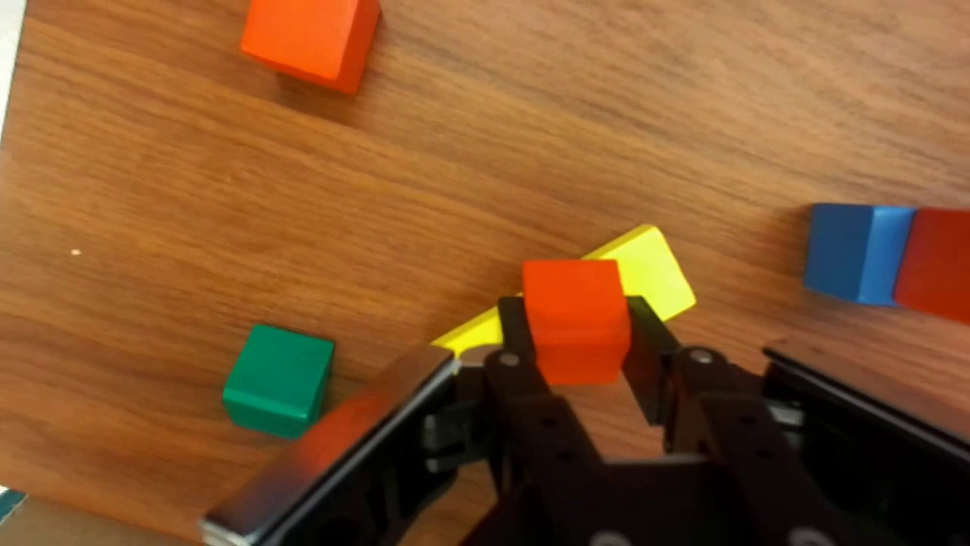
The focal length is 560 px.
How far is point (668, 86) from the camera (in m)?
0.19
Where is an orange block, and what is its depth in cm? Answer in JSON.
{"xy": [577, 313], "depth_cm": 15.9}
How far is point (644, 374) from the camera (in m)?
0.15
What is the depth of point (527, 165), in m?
0.20
